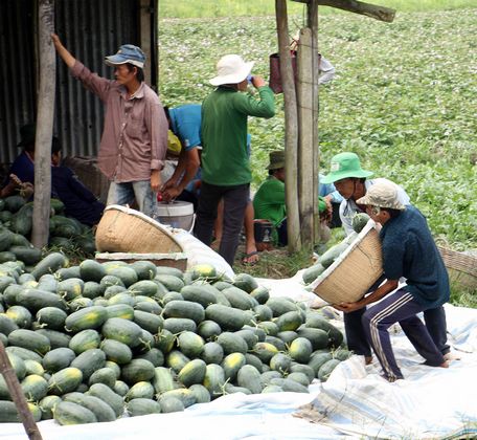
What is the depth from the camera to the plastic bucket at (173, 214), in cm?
1755.0
